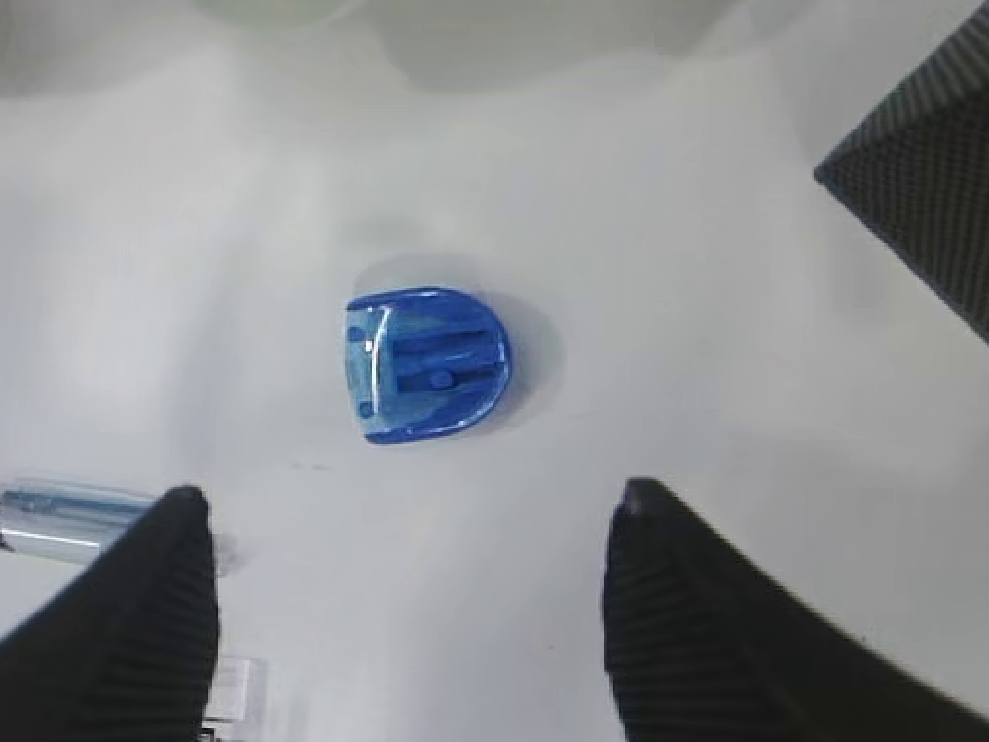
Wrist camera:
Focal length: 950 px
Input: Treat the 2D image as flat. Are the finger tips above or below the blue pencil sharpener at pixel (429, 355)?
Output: below
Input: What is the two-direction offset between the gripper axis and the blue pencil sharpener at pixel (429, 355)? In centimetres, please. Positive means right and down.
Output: (0.8, 3.2)
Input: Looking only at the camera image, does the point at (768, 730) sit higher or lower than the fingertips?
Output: lower
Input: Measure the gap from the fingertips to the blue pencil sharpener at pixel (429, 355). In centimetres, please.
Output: 10.9
